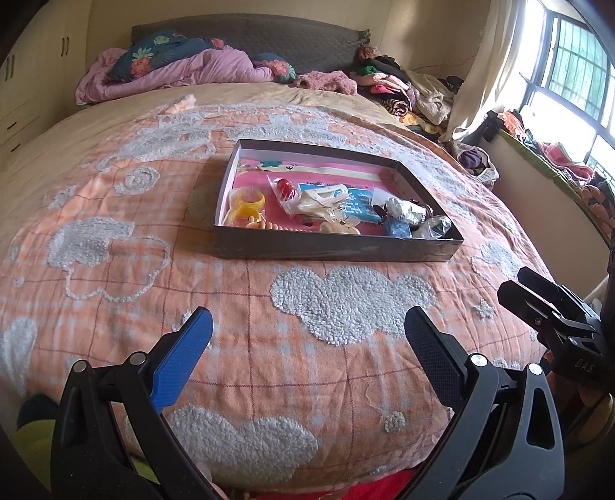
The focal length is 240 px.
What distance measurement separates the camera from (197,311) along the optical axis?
3.85 inches

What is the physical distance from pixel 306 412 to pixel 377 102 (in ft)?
5.885

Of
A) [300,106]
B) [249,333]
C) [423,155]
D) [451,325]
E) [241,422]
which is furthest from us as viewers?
[300,106]

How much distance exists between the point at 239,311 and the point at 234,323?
0.012 m

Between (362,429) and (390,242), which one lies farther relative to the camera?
(390,242)

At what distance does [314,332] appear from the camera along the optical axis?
0.192 meters

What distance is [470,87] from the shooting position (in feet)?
3.894

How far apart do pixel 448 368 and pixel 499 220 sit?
0.536 m

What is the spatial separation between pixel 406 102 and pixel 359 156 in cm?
147.8

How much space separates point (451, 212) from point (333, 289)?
30.6 cm

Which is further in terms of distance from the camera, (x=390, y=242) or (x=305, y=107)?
(x=305, y=107)

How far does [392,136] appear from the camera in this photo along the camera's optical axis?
68.4 centimetres

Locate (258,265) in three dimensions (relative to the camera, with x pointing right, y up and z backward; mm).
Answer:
(-46, -19, -224)

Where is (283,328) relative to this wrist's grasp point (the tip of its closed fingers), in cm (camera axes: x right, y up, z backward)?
(-2.0, -3.4, -5.9)

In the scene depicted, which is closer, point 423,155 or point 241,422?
point 241,422

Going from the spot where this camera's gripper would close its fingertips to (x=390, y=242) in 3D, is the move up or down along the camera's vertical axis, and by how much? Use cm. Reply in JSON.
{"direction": "up", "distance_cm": 3.8}

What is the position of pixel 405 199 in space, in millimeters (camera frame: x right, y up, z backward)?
(173, 82, -387)

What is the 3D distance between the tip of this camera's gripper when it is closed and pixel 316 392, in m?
0.082

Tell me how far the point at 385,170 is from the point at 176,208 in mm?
368

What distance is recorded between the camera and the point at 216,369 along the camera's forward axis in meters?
0.153

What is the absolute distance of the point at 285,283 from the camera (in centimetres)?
21.7

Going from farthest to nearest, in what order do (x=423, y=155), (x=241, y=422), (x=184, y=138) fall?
(x=423, y=155)
(x=184, y=138)
(x=241, y=422)

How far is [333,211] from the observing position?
0.267 meters

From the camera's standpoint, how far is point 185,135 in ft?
1.382

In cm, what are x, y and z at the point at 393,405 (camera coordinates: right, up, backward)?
(7.2, -13.3, -15.5)

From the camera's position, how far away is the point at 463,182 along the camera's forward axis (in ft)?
1.756

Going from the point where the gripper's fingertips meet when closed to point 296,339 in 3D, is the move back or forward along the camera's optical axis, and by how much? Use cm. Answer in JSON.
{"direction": "forward", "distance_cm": 5.4}
